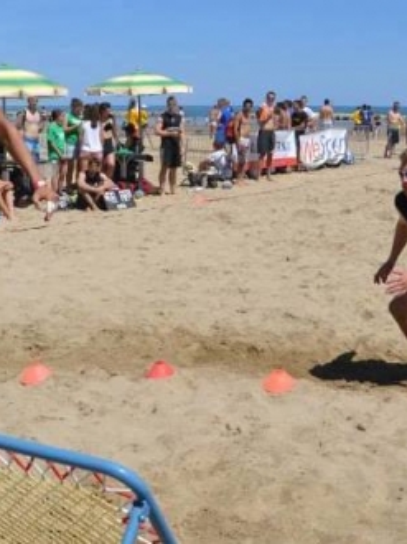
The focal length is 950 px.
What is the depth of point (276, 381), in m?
6.012
